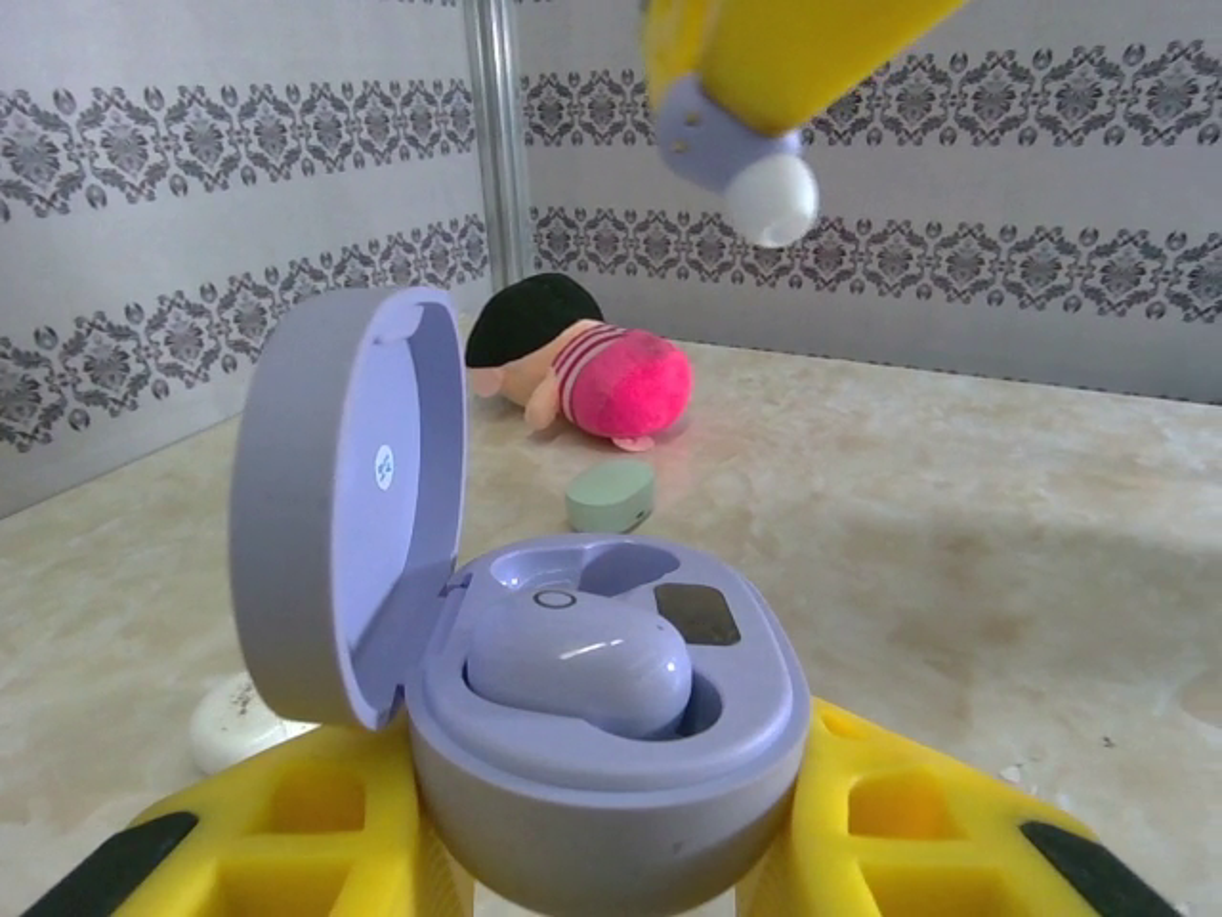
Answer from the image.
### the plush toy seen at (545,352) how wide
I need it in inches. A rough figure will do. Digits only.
4

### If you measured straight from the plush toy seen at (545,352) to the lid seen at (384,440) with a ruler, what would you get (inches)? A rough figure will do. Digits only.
17

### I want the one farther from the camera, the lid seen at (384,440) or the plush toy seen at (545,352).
plush toy

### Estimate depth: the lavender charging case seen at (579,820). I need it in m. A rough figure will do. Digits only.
0.06

